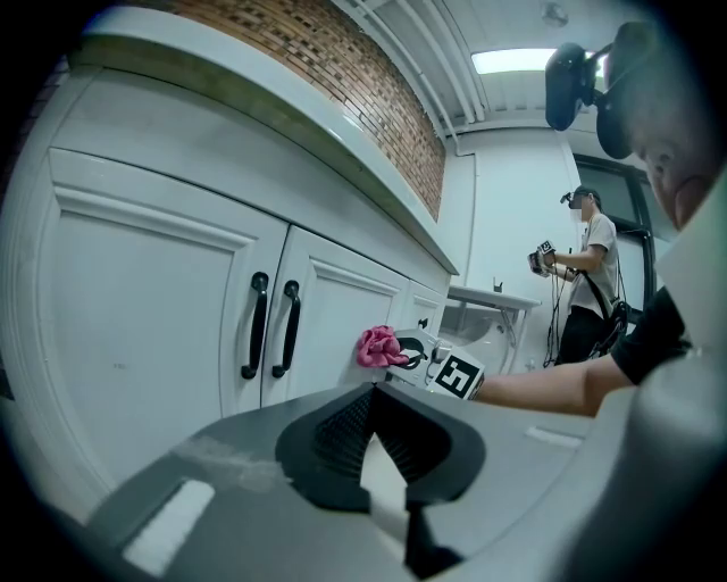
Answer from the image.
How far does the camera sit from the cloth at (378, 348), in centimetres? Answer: Approx. 29.3 cm
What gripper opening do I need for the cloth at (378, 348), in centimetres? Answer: Approx. 8.0 cm
